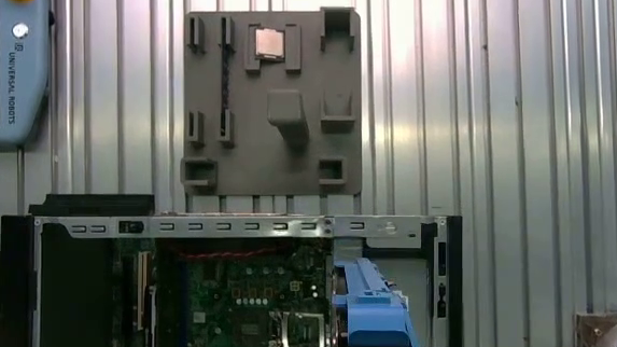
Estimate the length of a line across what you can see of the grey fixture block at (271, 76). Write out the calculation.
True span ≈ 21.6 cm
Endpoints: (271, 12), (271, 194)
Span in pixels = 194 - 12 = 182 px
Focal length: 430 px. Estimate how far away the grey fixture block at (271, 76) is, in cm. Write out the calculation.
Distance from the camera = focal length × true span / span in pixels = 430 × 21.6 / 182 = 51.0 cm
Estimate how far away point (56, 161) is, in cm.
50.5
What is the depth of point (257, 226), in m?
0.33
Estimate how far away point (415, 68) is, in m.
0.52
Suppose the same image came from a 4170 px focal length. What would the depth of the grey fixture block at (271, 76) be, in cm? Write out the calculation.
Distance from the camera = focal length × true span / span in pixels = 4170 × 21.6 / 182 = 494.9 cm
